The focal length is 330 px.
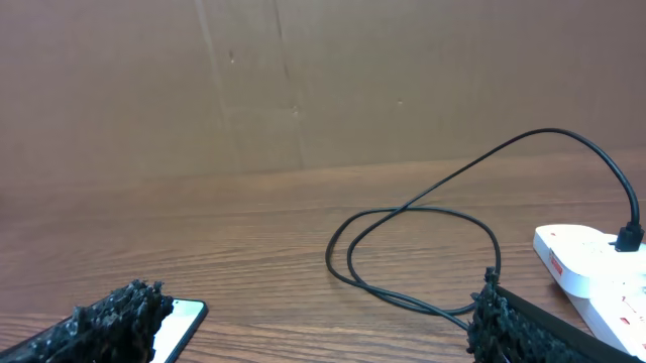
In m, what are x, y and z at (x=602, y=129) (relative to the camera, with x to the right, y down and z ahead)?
(0.463, -0.083, 0.532)

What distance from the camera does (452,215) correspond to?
0.43 metres

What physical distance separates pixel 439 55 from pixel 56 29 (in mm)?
718

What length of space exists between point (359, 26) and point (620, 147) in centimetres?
47.5

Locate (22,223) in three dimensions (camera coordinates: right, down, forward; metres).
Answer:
(-0.571, 0.083, 0.623)

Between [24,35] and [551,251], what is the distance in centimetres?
93.7

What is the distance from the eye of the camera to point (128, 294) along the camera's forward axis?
8.0cm

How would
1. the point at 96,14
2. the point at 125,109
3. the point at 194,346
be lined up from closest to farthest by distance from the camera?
the point at 194,346 → the point at 96,14 → the point at 125,109

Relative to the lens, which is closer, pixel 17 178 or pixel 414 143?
pixel 414 143

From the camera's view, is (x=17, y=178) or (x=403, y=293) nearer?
(x=403, y=293)

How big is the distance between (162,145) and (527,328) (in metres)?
0.74

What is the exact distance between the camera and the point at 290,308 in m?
0.33

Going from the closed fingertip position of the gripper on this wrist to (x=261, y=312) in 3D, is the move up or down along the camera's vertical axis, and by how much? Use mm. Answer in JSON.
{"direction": "down", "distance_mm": 100}

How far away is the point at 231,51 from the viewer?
586mm

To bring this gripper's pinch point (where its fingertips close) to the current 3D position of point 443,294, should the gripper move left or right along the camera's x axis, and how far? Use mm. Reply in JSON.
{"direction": "right", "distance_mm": 121}

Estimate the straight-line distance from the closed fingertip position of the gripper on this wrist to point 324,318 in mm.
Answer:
241

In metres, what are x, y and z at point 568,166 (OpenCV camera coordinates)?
(0.389, -0.021, 0.507)

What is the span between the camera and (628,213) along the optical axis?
1.267 ft

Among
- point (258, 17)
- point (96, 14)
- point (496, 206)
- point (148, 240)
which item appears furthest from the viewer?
point (96, 14)

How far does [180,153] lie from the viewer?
2.288 ft

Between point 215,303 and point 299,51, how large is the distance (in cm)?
42.0

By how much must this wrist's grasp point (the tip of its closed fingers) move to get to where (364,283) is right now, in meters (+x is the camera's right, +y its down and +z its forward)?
(0.048, 0.075, 0.251)

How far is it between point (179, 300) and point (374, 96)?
43.4 centimetres

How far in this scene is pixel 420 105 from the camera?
1.860 feet

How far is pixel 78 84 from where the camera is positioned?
0.67 m

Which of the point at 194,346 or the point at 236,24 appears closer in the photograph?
the point at 194,346

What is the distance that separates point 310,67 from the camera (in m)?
0.57
